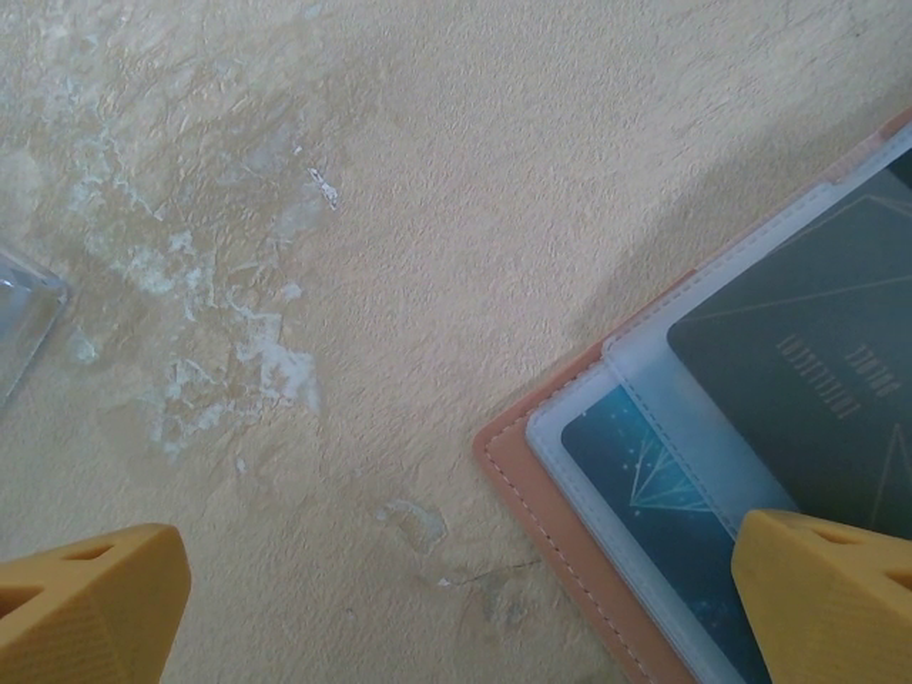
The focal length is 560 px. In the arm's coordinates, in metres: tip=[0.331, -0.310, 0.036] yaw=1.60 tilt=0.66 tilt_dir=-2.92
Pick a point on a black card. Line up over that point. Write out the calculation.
Black card: pixel (800, 348)
Going straight down, the gripper lands at: (468, 525)
Gap right in the image ≈ 0.057 m
Gap up in the image ≈ 0.031 m
Image right, in the arm's axes = (cos(yaw), sin(yaw)) = (cos(1.60), sin(1.60)) = (-0.029, 1.000)
Image up, in the arm's axes = (-sin(yaw), cos(yaw)) = (-1.000, -0.029)
Move = gap right * image right + gap up * image up = 0.057 * (-0.029, 1.000) + 0.031 * (-1.000, -0.029) = (-0.033, 0.056) m
Target = tip + move = (0.331, -0.310) + (-0.033, 0.056) = (0.298, -0.254) m
Length of the move = sqrt((-0.033)^2 + 0.056^2) = 0.065 m
Lined up before the move (within 0.02 m)? 0.065 >= 0.02, so no
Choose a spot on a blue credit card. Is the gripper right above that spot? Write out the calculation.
Blue credit card: pixel (613, 442)
Going straight down, the gripper lands at: (468, 525)
Gap right in the image ≈ 0.027 m
Gap up in the image ≈ 0.016 m
Image right, in the arm's axes = (cos(yaw), sin(yaw)) = (cos(1.60), sin(1.60)) = (-0.029, 1.000)
Image up, in the arm's axes = (-sin(yaw), cos(yaw)) = (-1.000, -0.029)
Move = gap right * image right + gap up * image up = 0.027 * (-0.029, 1.000) + 0.016 * (-1.000, -0.029) = (-0.017, 0.027) m
Target = tip + move = (0.331, -0.310) + (-0.017, 0.027) = (0.314, -0.283) m
Length of the move = sqrt((-0.017)^2 + 0.027^2) = 0.032 m
Lined up (within 0.02 m)? 0.032 >= 0.02, so no
